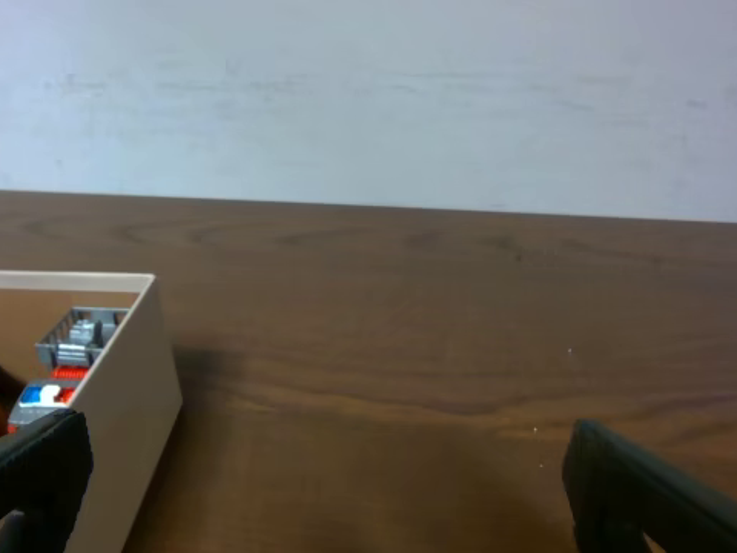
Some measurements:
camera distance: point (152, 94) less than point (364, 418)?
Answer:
No.
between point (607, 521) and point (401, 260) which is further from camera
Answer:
I'd go with point (401, 260).
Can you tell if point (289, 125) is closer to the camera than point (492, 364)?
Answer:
No.
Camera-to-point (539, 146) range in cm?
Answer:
Approximately 56.2 centimetres.
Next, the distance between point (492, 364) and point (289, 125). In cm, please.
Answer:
Roughly 35.3 centimetres in a straight line.
